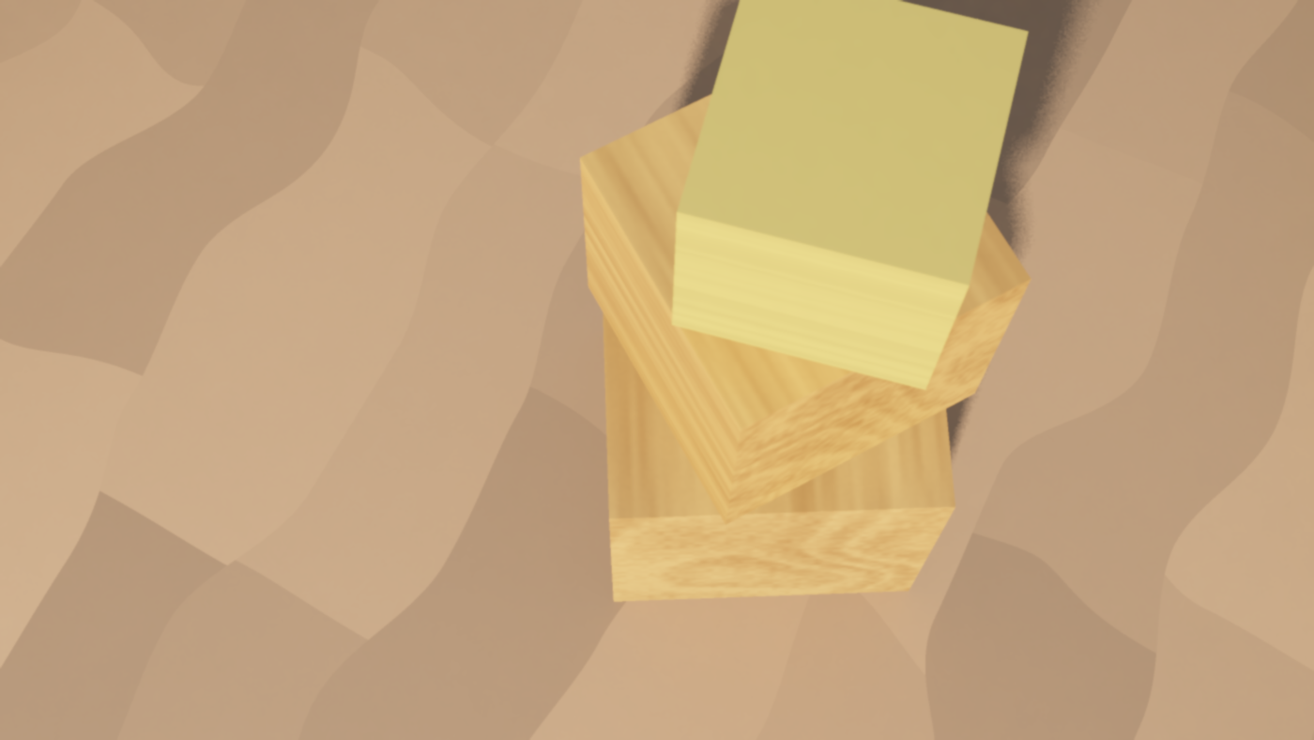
Input: In this picture, how far from the camera is pixel (418, 687)?
(1) 274 millimetres
(2) 155 millimetres
Output: 1
Input: From where the camera sits, does pixel (18, 267) lie nearer than pixel (891, 239)?
(1) Yes
(2) No
Output: 2
Input: In this picture, how far from the camera is the cube at (844, 181)?
(1) 180 millimetres
(2) 277 millimetres
Output: 1
Input: nearer the camera? pixel (514, 244) or pixel (771, 197)
(1) pixel (771, 197)
(2) pixel (514, 244)
Output: 1
Input: What distance is pixel (874, 207) from the camera at?
(1) 110 millimetres
(2) 292 millimetres
(3) 179 millimetres
(4) 476 millimetres
Output: 3
Input: Find the distance between pixel (942, 3) and the camera.
(1) 316 millimetres
(2) 490 millimetres
Output: 1
